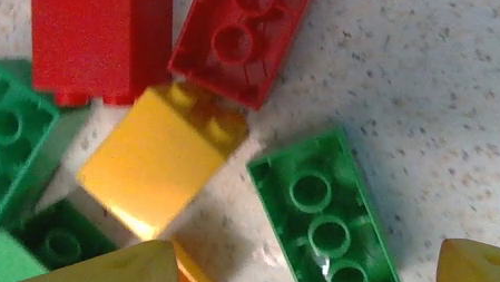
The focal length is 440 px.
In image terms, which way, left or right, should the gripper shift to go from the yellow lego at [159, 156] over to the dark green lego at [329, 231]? Right
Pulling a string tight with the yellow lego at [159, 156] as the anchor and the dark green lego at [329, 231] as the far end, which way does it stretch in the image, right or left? Right
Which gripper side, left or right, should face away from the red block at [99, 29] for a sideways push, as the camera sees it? Right
